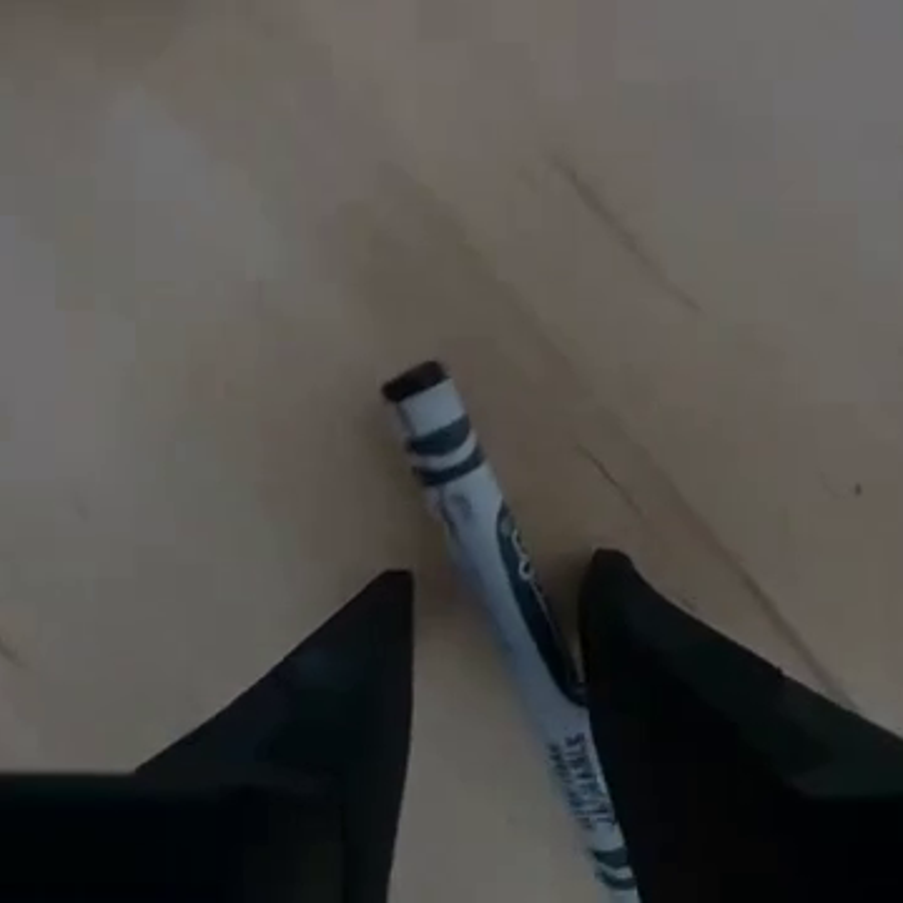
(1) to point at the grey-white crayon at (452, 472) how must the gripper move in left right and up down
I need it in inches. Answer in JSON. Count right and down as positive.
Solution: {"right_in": -0.3, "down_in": -0.8}
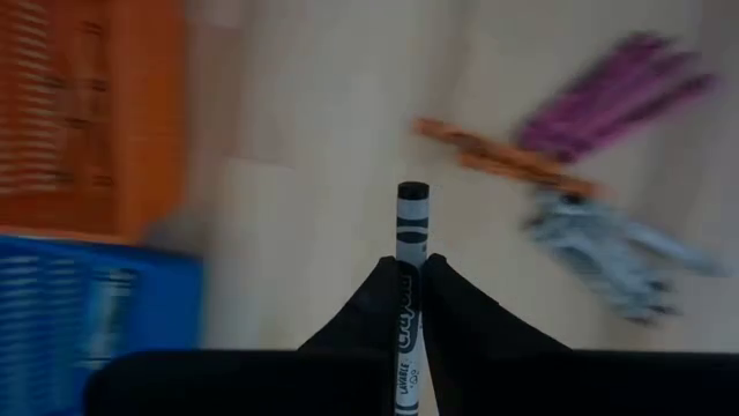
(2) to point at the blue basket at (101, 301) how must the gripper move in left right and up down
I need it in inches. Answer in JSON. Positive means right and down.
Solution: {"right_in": -7.8, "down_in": 3.7}
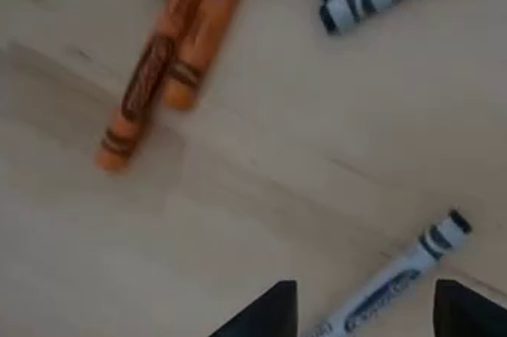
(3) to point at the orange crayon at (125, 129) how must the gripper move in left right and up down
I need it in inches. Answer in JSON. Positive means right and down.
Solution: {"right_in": -2.9, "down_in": -1.0}
